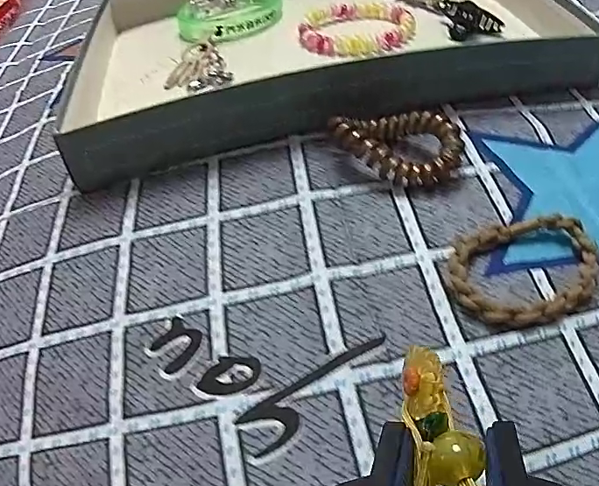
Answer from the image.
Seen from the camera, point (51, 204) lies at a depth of 25.4 cm.
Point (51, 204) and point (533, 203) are 22.8 cm apart.
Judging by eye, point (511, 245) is 19.5 cm from the camera.
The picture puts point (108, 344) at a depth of 19.0 cm.
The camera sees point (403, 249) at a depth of 20.1 cm.
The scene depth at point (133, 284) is 20.8 cm.
